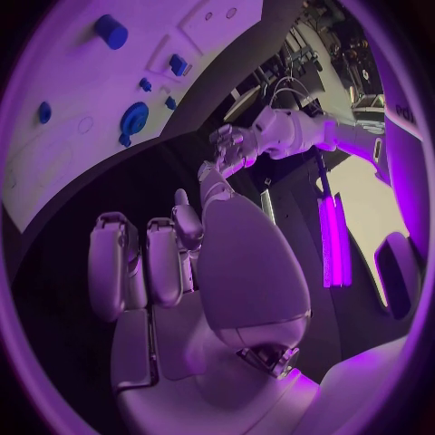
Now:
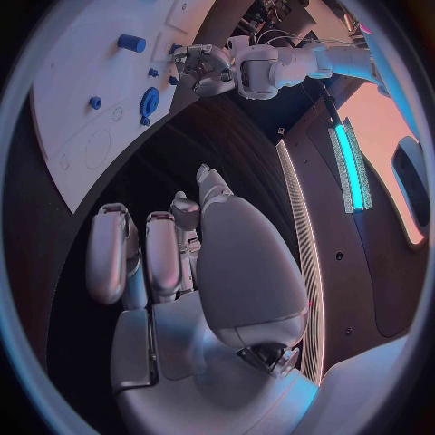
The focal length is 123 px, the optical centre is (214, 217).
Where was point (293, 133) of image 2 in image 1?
[278, 186]
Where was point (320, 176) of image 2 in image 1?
[298, 234]
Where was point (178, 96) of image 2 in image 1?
[173, 122]
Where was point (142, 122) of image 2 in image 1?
[121, 141]
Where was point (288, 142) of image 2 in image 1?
[272, 194]
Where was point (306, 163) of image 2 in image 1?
[287, 219]
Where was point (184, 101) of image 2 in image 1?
[178, 129]
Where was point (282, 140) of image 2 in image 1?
[267, 190]
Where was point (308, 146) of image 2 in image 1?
[291, 202]
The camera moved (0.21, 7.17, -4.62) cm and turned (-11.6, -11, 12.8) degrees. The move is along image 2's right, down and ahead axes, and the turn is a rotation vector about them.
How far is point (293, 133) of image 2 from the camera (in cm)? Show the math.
Same point in image 1: (278, 186)
Lens distortion: too large to triangulate
Estimated depth ~ 240.4 cm
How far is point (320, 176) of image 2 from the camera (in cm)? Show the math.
Same point in image 1: (298, 234)
Lens distortion: too large to triangulate
Estimated depth ~ 140.4 cm
